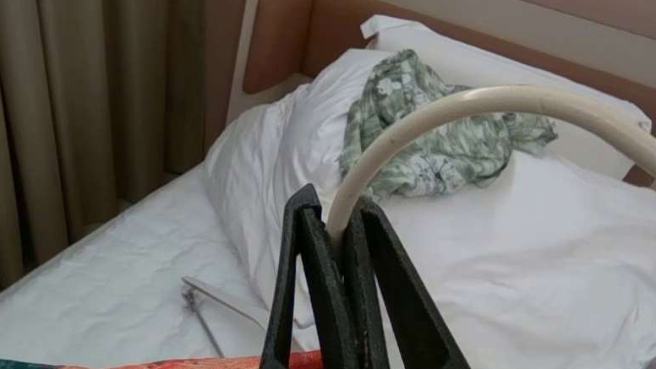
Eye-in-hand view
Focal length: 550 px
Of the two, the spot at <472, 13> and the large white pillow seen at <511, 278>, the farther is the spot at <472, 13>.
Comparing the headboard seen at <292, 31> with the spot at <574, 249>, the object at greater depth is the headboard seen at <292, 31>.
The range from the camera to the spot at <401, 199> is 3.3 ft.
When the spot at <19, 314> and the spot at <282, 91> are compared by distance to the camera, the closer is the spot at <19, 314>.
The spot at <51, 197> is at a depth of 5.5 ft.
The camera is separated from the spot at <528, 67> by 4.8 ft.
